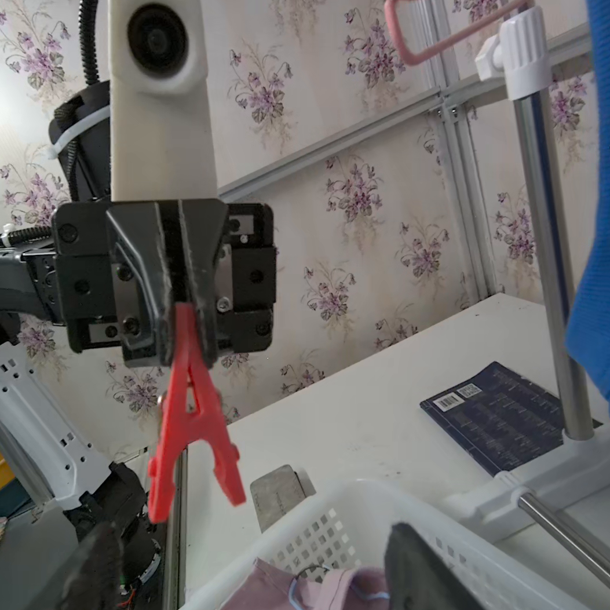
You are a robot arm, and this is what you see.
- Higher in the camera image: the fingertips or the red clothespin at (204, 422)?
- The red clothespin at (204, 422) is higher in the camera image.
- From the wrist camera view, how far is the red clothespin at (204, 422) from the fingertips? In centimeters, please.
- Around 4.2 cm, I'd say.
